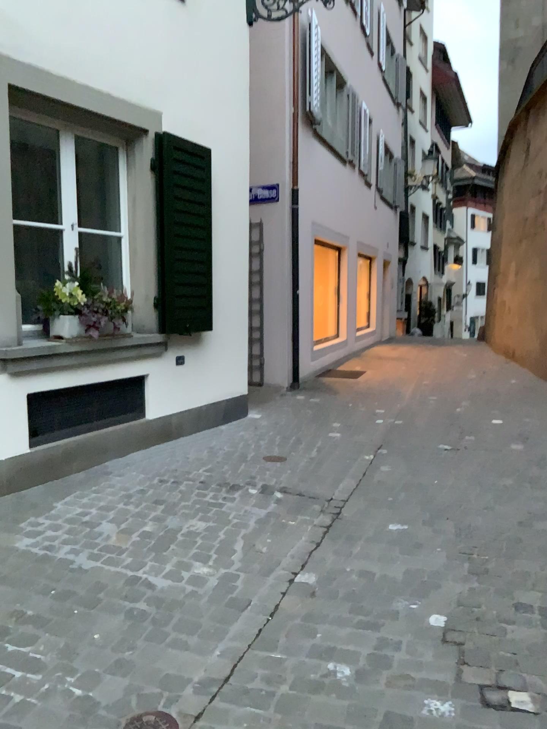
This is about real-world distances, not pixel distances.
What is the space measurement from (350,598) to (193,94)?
13.3 ft

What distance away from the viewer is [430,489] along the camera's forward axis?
12.3ft

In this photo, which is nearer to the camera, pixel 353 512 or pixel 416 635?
pixel 416 635

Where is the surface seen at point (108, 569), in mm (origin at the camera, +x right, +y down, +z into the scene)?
(-732, 951, 2701)

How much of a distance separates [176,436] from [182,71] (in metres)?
2.87

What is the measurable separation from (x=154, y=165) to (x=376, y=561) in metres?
3.26

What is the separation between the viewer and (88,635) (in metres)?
2.23

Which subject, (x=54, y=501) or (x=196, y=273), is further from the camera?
(x=196, y=273)

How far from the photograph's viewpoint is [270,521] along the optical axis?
10.9ft

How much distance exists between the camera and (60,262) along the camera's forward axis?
400 cm

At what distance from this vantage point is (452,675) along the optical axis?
6.61 feet

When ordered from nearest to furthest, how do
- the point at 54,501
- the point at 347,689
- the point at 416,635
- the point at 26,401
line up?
the point at 347,689
the point at 416,635
the point at 54,501
the point at 26,401

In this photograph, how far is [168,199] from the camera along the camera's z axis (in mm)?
4660

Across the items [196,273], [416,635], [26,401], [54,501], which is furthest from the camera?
[196,273]

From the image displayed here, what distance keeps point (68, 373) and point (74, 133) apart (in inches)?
64.7

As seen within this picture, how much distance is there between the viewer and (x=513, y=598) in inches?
97.6

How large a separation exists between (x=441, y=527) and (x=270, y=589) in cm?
108

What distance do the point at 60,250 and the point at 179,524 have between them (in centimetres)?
200

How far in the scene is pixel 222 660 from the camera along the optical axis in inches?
83.7

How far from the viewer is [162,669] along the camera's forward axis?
6.81ft

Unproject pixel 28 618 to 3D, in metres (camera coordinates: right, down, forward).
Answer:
(-0.93, 1.00, 2.31)

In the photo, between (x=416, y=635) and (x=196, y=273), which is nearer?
(x=416, y=635)

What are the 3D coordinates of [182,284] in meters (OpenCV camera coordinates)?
(-0.72, -0.57, 4.85)
